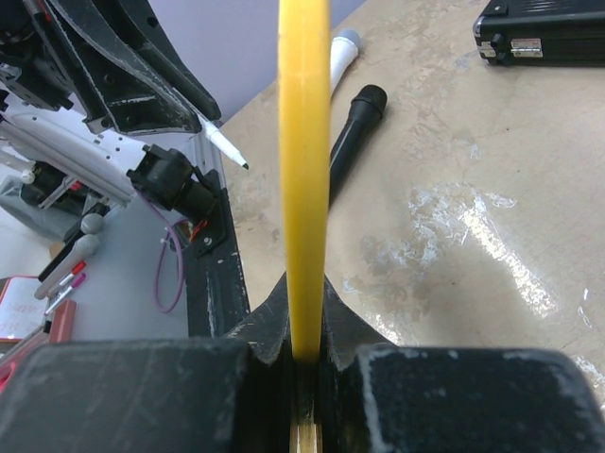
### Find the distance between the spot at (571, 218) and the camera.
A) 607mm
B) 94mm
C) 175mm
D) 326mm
D)

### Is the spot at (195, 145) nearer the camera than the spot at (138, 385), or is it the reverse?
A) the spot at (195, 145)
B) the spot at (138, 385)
B)

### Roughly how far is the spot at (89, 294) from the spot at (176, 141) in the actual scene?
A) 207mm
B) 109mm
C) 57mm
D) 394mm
D)

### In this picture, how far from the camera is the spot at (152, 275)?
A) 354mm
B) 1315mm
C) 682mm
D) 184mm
C)

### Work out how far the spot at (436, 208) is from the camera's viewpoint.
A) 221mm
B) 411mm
B)

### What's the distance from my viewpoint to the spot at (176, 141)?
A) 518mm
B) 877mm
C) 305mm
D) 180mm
B)

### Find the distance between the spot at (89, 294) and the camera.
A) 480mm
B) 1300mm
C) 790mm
C)

